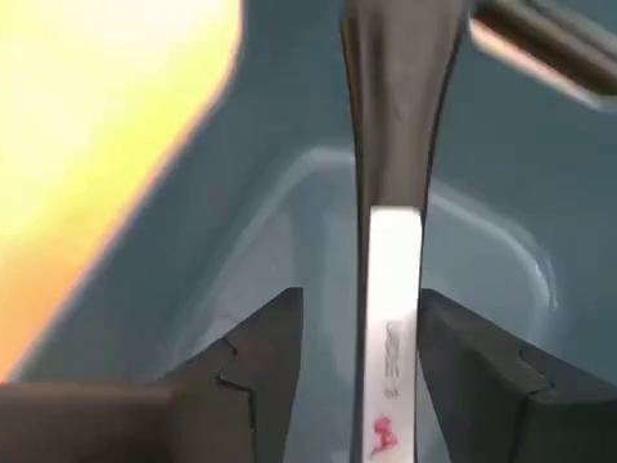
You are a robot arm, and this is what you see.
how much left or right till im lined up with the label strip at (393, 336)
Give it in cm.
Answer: Right: 0.5 cm.
